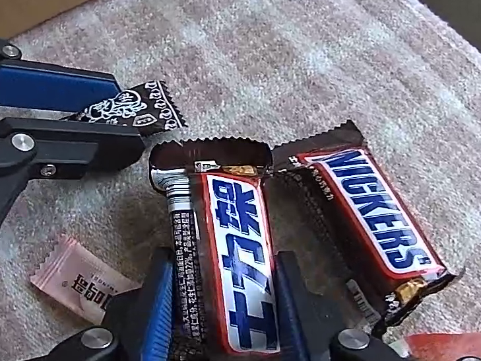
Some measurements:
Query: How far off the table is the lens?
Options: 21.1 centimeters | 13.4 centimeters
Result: 13.4 centimeters
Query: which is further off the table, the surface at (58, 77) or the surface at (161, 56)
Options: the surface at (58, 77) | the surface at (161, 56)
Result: the surface at (58, 77)
